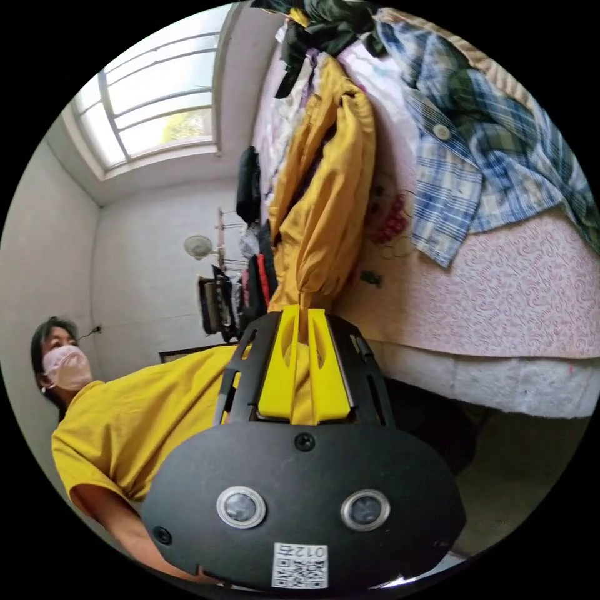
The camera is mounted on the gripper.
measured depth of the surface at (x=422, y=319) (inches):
6.1
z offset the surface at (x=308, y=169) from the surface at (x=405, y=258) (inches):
7.9
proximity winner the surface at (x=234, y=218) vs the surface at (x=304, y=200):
surface at (x=304, y=200)
